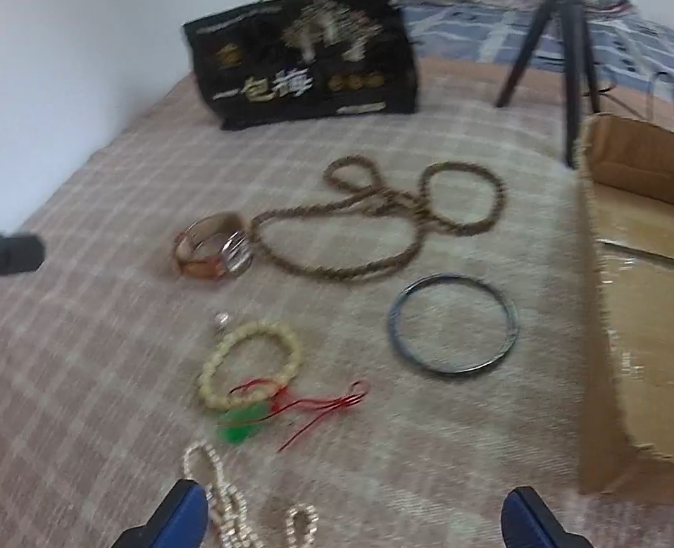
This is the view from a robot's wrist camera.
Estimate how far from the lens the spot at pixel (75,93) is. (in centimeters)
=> 50.3 centimeters
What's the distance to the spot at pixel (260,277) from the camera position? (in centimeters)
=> 28.7 centimeters
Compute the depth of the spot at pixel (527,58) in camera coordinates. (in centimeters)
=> 37.7 centimeters
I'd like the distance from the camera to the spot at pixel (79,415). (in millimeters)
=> 237 millimeters
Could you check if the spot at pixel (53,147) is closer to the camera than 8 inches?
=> no
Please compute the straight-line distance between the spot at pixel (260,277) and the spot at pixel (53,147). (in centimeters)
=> 44.5 centimeters
